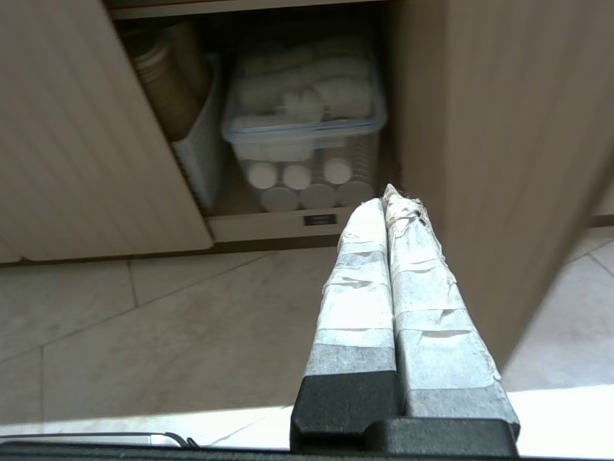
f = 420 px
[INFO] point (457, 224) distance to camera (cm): 48.5
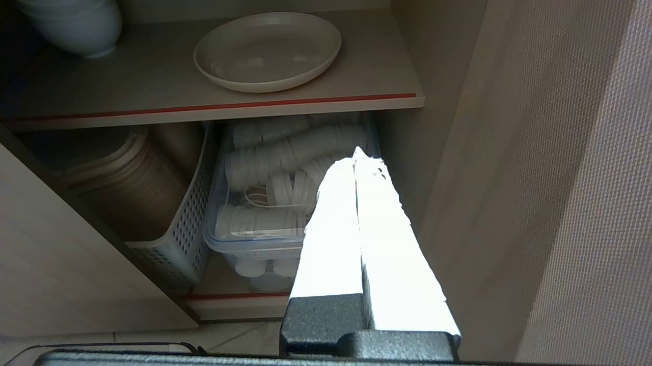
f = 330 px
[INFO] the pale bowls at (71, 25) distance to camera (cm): 43.5
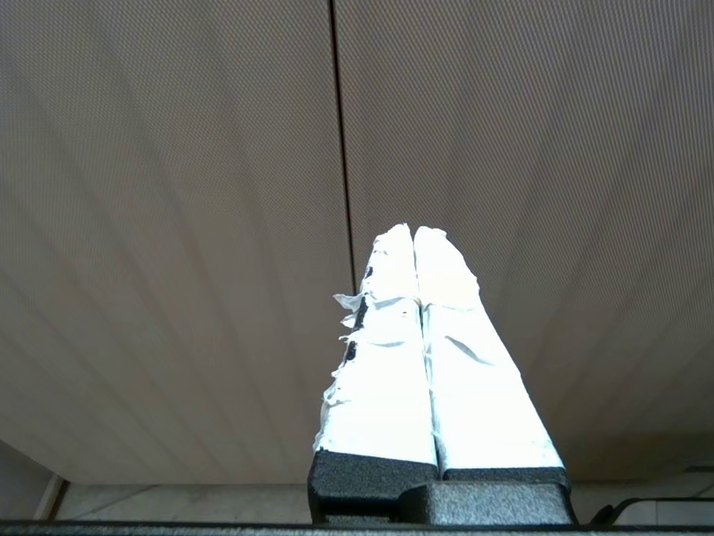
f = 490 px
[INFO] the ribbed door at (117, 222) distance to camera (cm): 29.2
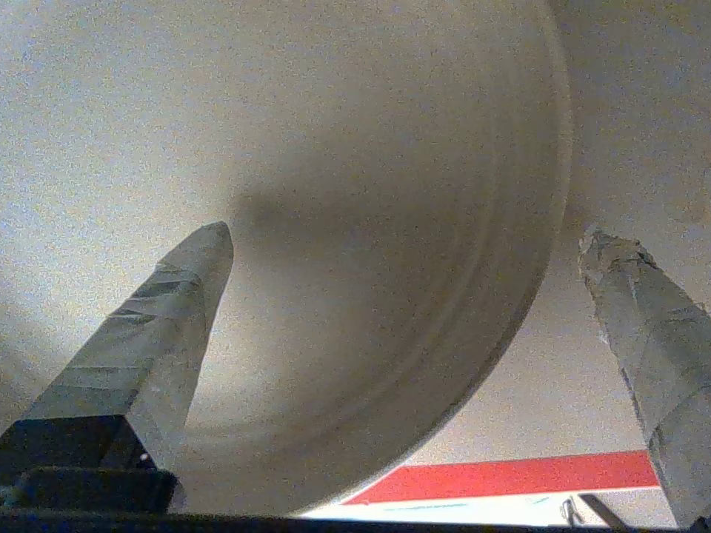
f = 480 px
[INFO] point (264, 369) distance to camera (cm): 14.1
